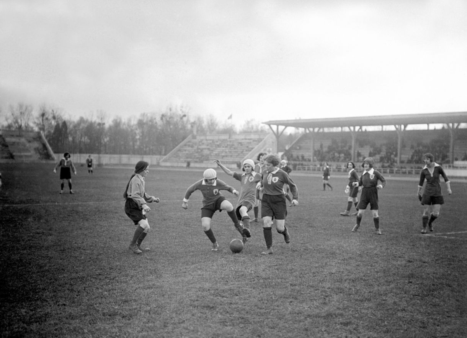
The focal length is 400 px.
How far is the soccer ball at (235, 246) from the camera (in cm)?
789.1
